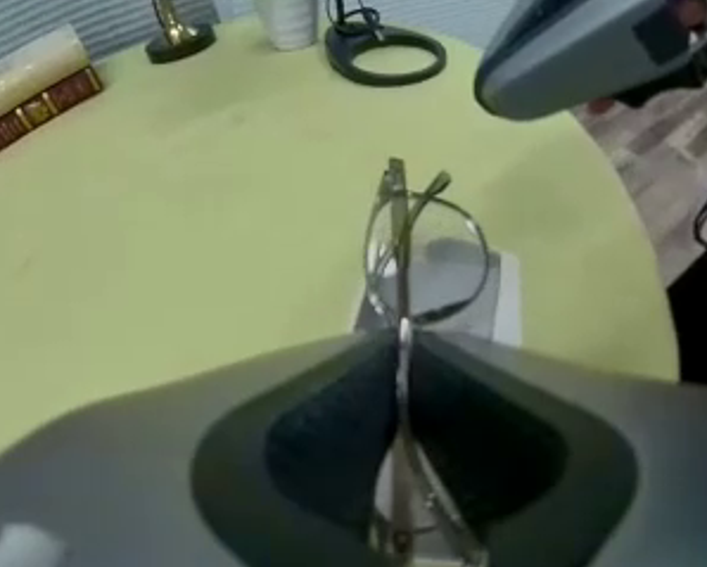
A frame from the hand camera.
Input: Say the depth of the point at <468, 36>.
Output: 1000 mm
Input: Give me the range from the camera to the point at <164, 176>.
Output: 326 mm
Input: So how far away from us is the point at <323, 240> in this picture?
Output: 262 mm
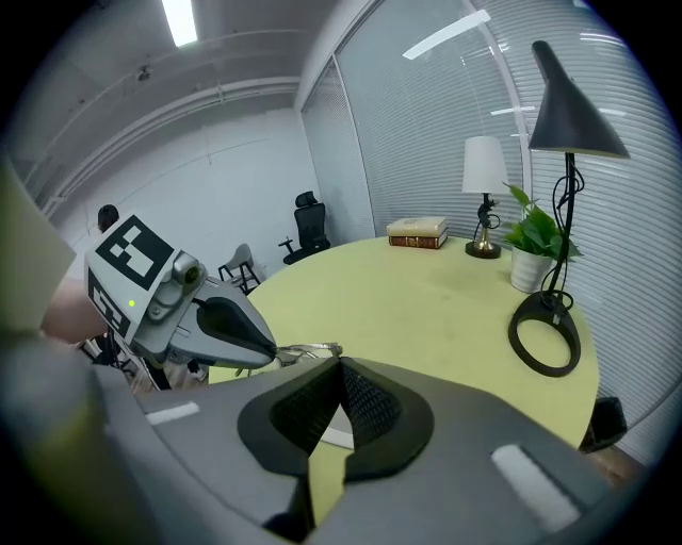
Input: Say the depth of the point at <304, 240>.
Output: 2215 mm
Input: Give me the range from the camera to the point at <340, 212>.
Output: 1908 mm
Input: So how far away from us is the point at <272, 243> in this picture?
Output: 2242 mm
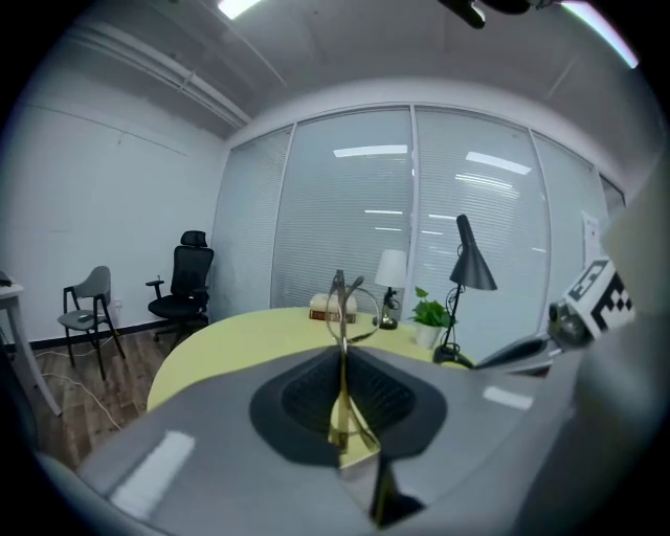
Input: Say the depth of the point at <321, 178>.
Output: 1175 mm
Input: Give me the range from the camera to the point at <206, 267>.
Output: 1457 mm
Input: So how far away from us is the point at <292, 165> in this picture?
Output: 1277 mm
